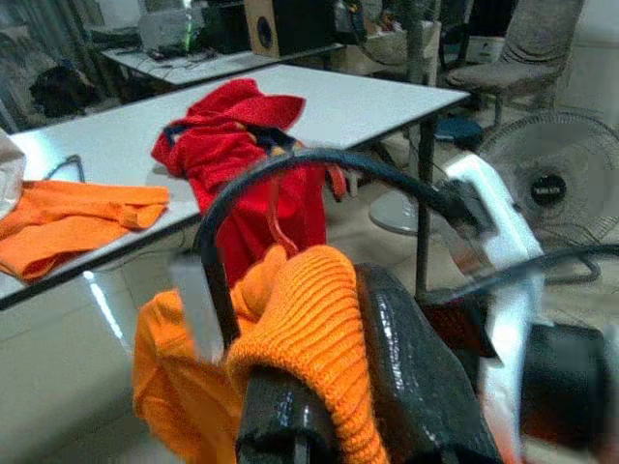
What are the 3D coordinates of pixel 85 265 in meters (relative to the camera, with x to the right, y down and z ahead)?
(-0.270, 0.038, 0.468)

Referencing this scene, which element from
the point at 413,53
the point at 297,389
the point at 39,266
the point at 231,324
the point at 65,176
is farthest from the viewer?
the point at 413,53

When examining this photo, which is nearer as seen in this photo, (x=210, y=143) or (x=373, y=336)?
(x=373, y=336)

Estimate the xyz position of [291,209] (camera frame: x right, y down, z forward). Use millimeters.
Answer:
(-29, -35, 573)

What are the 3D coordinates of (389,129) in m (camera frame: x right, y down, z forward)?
(0.143, -0.192, 0.721)

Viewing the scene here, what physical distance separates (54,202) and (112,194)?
0.075 meters

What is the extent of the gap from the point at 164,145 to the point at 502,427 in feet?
2.027

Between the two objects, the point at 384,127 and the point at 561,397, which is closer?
the point at 561,397

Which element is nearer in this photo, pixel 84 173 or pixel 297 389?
pixel 297 389

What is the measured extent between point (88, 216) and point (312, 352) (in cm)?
54.5

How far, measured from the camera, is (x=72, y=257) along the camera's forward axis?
471 mm

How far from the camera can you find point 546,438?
13.7cm

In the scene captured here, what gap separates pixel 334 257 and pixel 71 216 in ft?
1.779

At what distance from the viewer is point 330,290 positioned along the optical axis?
0.072 m

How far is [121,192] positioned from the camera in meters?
0.575

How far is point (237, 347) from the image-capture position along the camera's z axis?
2.57 inches

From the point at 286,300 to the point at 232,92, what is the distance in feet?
2.087

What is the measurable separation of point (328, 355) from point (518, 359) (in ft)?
0.314

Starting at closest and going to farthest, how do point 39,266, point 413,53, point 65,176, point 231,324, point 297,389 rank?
1. point 297,389
2. point 231,324
3. point 39,266
4. point 65,176
5. point 413,53

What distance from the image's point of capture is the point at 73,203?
1.763 ft

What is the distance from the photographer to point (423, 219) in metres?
1.007

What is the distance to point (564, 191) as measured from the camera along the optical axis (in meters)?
1.185

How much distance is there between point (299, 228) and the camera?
24.09 inches
